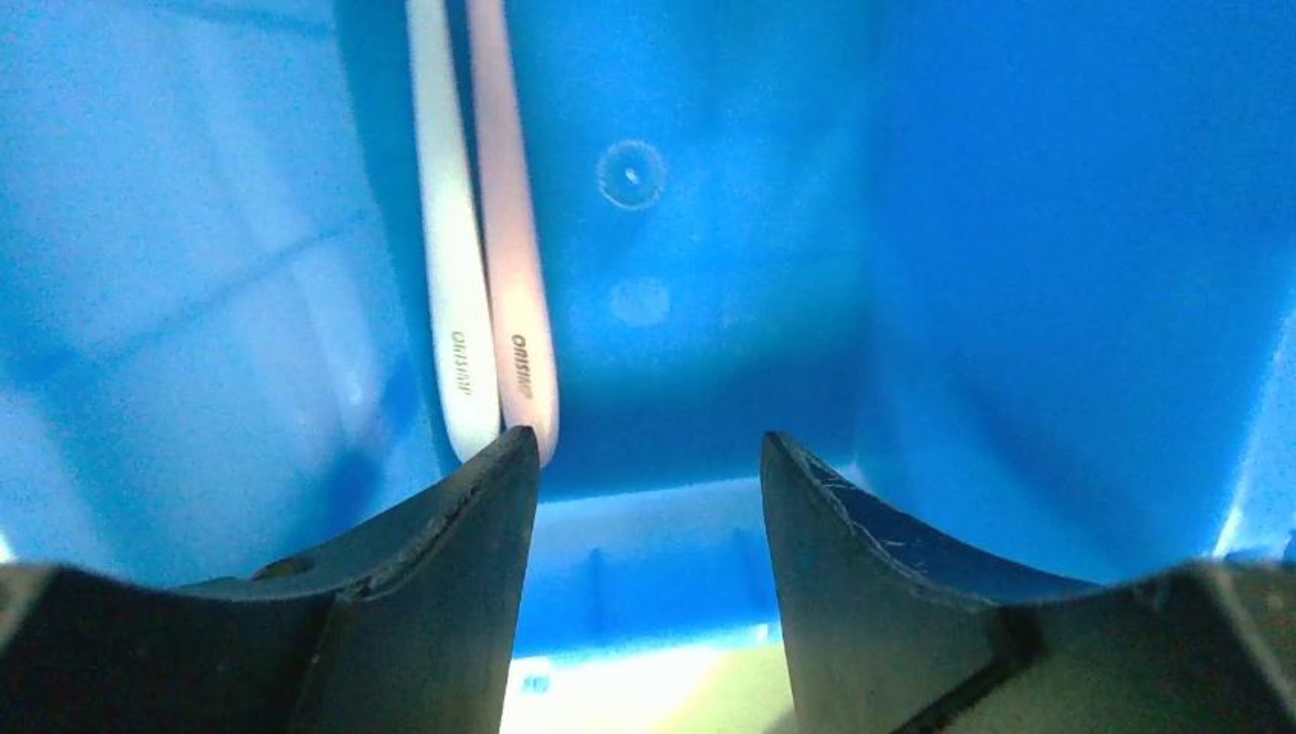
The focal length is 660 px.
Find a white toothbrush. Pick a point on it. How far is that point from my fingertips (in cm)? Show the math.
Where the fingertips would meet: pixel (645, 452), depth ≈ 14.9 cm
White toothbrush: pixel (456, 274), depth ≈ 16.0 cm
Ahead = object depth - fingertip depth = 16.0 - 14.9 = 1.1 cm
Right of the fingertips ≈ -4.6 cm
Down from the fingertips ≈ -4.2 cm
Total distance = sqrt(ahead^2 + right^2 + down^2) = sqrt(1.1^2 + (-4.6)^2 + (-4.2)^2) = 6.3 cm
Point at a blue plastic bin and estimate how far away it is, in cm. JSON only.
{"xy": [884, 329], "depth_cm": 18.6}
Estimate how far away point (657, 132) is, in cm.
16.4
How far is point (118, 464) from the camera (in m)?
0.102
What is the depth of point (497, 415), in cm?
17.6
